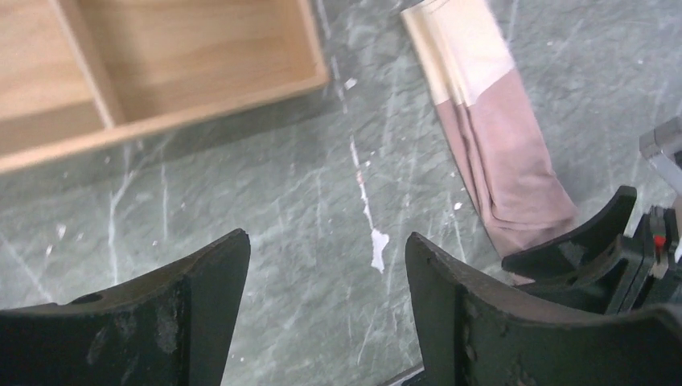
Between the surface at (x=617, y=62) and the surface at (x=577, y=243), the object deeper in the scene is the surface at (x=617, y=62).
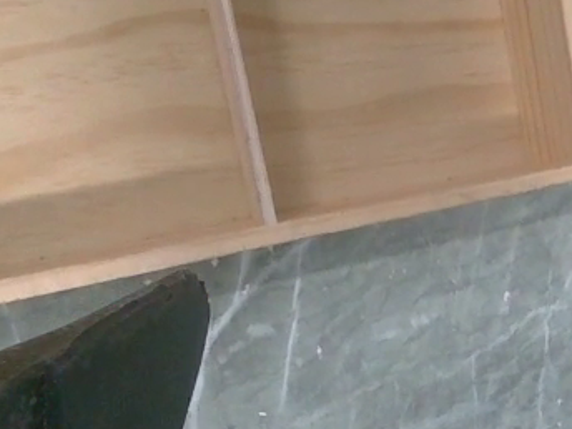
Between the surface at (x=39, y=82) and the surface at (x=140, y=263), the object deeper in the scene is the surface at (x=39, y=82).
